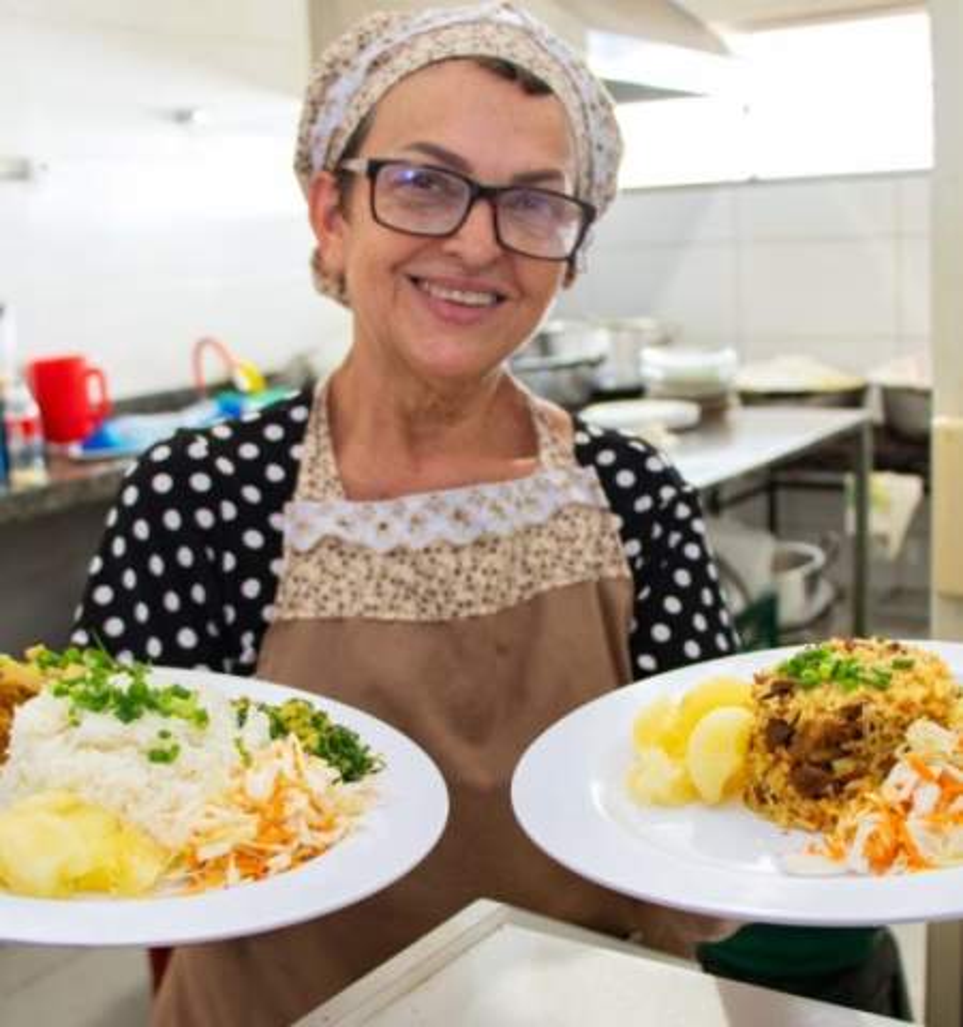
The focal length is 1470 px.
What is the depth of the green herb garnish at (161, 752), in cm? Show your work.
Edges: (148, 757), (180, 750)
Actual span ≈ 2.1 cm
Span in the image = √((180 − 148)² + (757 − 750)²) = 33 px
Depth = focal length × actual span / span in the image = 1470 × 2.1 / 33 = 93.5 cm
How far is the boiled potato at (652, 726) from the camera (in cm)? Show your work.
Edges: (665, 696), (665, 749)
Actual span ≈ 3.8 cm
Span in the image = 749 − 696 = 53 px
Depth = focal length × actual span / span in the image = 1470 × 3.8 / 53 = 105.4 cm
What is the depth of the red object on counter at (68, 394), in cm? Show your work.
Edges: (68, 354), (68, 445)
Actual span ≈ 20.0 cm
Span in the image = 445 − 354 = 91 px
Depth = focal length × actual span / span in the image = 1470 × 20.0 / 91 = 323.1 cm
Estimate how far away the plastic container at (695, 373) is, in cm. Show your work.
Edges: (641, 372), (737, 375)
Actual span ≈ 25.0 cm
Span in the image = √((737 − 641)² + (375 − 372)²) = 96 px
Depth = focal length × actual span / span in the image = 1470 × 25.0 / 96 = 382.8 cm
